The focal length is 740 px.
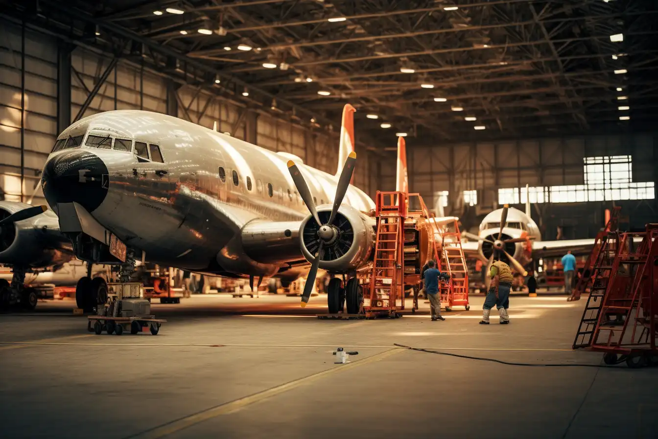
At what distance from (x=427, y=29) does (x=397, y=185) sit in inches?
411

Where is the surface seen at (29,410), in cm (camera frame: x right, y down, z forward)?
(-268, 171, 667)

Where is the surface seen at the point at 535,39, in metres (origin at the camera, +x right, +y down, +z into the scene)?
(10.44, -9.08, 37.59)

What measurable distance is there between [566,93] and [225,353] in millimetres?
43572

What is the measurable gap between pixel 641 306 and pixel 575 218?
165ft

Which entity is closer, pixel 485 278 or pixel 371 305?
pixel 371 305

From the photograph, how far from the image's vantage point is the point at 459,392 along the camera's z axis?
24.8 feet

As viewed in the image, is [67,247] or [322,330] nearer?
[322,330]

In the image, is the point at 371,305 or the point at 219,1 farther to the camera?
the point at 219,1

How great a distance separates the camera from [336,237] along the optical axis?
58.7 feet

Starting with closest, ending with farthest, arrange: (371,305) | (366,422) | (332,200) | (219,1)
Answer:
(366,422) < (371,305) < (332,200) < (219,1)

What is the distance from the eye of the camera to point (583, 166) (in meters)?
60.2

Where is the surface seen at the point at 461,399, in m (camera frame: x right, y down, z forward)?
(1.28, 1.73, 7.16)

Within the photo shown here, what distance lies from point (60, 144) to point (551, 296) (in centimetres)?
2565

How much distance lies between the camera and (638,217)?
57.0m

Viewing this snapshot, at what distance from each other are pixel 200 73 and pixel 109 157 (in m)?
28.8

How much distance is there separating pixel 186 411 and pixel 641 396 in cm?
436

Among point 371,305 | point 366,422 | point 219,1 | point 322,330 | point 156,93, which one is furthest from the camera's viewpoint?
point 156,93

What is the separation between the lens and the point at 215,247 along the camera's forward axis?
1836 cm

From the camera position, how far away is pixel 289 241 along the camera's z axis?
725 inches

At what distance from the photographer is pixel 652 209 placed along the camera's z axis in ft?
185

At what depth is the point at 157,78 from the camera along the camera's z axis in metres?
39.3

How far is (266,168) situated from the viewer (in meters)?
21.2
